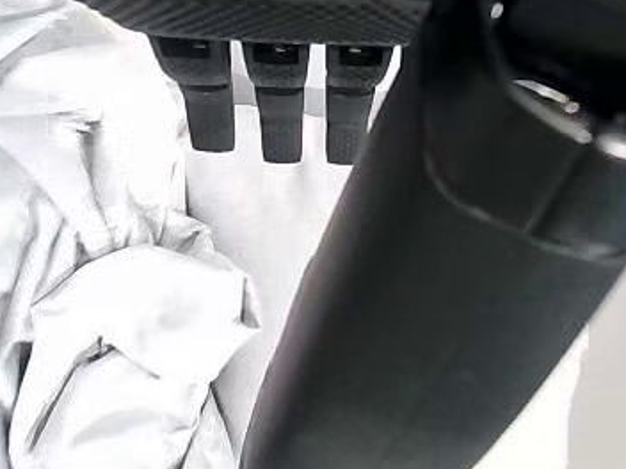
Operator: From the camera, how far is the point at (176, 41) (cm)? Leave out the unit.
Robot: 11.5
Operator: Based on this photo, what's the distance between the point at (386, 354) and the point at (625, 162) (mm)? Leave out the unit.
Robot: 40
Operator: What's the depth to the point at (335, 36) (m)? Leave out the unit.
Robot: 0.072
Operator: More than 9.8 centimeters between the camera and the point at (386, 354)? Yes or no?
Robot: No
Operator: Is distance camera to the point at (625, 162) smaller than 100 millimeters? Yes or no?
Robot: Yes
